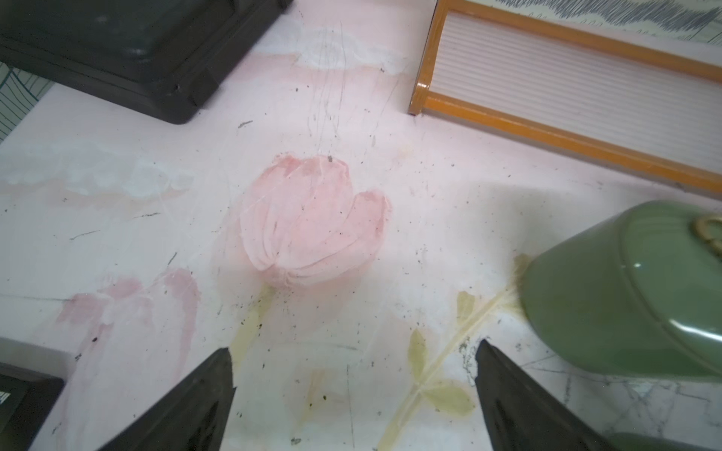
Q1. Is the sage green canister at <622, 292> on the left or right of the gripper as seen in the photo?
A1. Right

